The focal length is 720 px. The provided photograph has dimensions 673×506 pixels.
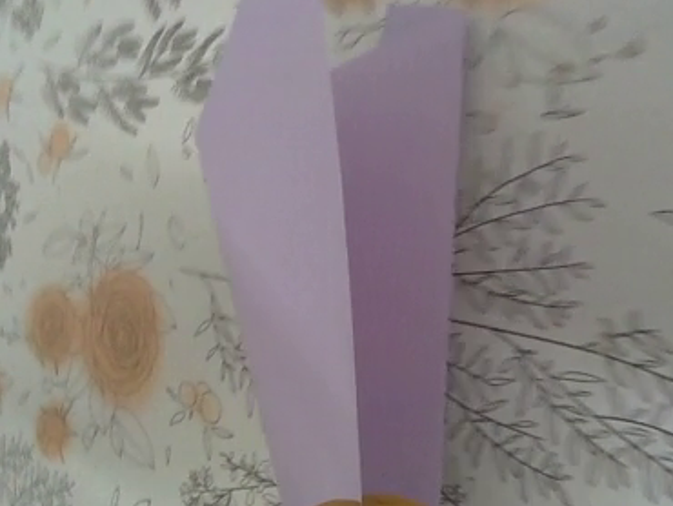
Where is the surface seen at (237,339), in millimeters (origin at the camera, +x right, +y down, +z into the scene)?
(-29, 25, 208)

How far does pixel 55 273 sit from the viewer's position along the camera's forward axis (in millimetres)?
268

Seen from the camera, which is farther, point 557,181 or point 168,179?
point 168,179

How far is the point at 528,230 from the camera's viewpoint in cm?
15.4

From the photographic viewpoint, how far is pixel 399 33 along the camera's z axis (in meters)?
0.175

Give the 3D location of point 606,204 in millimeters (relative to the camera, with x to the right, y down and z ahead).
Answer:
(55, -10, 144)

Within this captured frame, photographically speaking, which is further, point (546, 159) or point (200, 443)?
point (200, 443)

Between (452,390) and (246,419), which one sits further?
(246,419)

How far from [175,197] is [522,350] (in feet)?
0.401

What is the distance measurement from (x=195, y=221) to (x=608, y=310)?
0.127 metres

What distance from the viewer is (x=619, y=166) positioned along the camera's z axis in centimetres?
14.2

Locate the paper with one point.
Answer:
(341, 261)

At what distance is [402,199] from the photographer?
16.7 cm

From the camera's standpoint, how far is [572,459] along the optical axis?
146mm

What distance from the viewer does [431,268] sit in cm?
16.5

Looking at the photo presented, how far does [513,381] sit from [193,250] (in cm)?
10.9

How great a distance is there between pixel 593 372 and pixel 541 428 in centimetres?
1.7

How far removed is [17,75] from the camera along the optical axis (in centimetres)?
28.8
